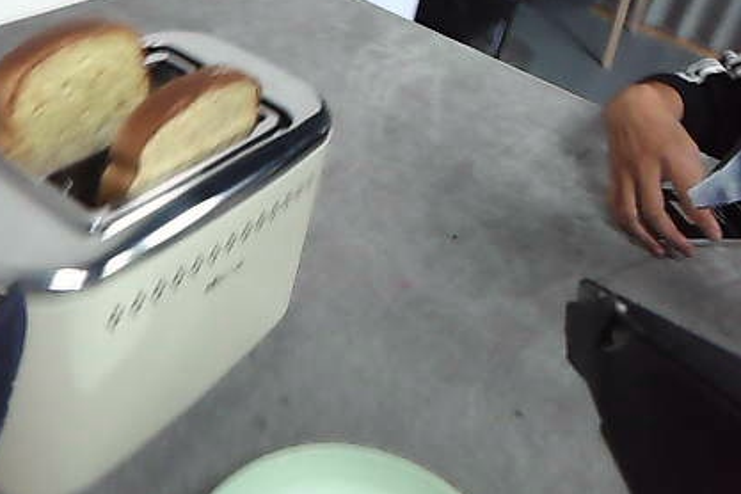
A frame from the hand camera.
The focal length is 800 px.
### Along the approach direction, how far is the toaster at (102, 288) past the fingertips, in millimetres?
204 mm

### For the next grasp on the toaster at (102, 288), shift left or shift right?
left

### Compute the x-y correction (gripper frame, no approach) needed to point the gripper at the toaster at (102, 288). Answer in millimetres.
89 mm to the left, then 116 mm down

